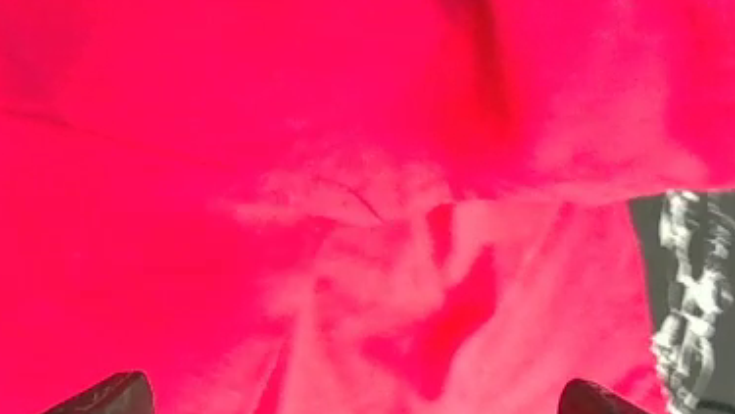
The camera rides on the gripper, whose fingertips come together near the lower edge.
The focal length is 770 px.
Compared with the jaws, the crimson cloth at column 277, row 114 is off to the left.
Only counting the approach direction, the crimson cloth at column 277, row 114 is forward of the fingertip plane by 10 centimetres.
